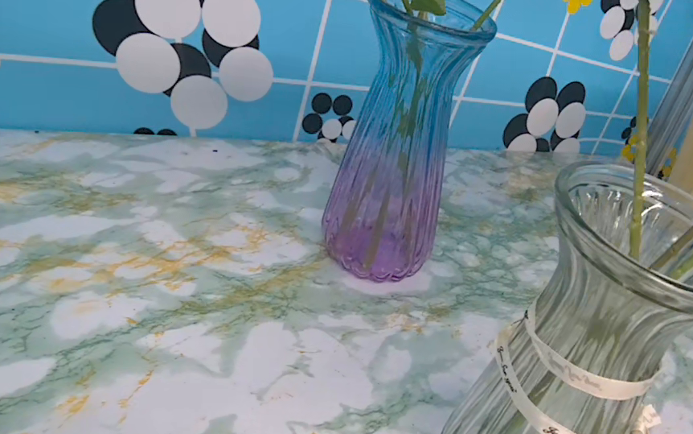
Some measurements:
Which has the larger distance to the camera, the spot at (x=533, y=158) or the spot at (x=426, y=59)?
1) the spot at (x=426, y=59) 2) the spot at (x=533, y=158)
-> 2
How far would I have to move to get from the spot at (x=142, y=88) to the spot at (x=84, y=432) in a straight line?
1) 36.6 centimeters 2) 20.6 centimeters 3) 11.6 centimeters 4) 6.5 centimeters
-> 1
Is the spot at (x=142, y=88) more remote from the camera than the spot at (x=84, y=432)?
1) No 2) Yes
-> 2
